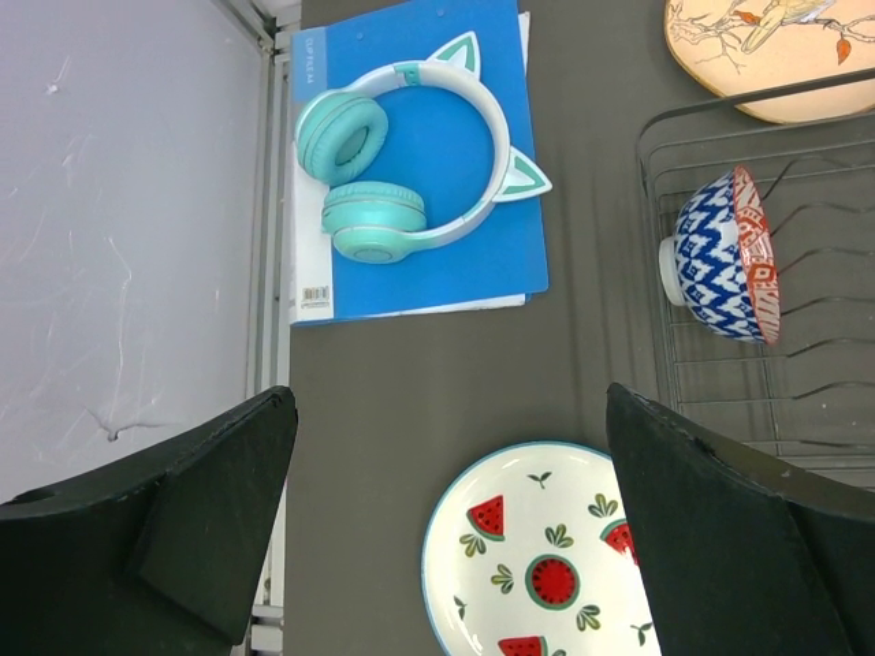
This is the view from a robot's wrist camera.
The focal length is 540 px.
Question: Holding the teal cat-ear headphones still, which way must the gripper be shifted, right or left as the camera sees it, to end up at the teal cat-ear headphones?
Answer: left

Question: To come at the teal cat-ear headphones from its side facing away from the gripper, should you approach it from its left or right, in the camera's view?
Answer: left

